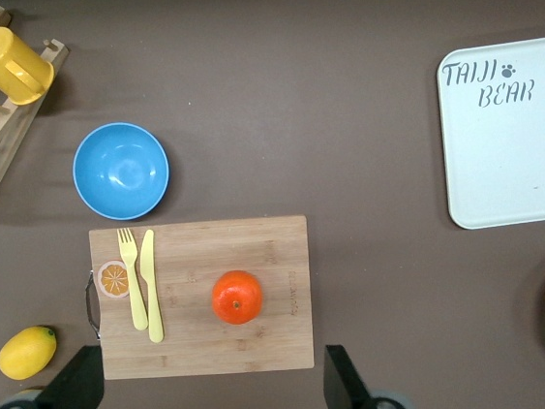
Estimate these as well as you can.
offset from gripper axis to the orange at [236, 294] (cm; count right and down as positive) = (1, 8)
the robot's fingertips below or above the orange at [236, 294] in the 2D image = below
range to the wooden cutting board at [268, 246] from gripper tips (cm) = 40
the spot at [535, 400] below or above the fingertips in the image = below
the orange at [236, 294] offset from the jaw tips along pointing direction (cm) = 34
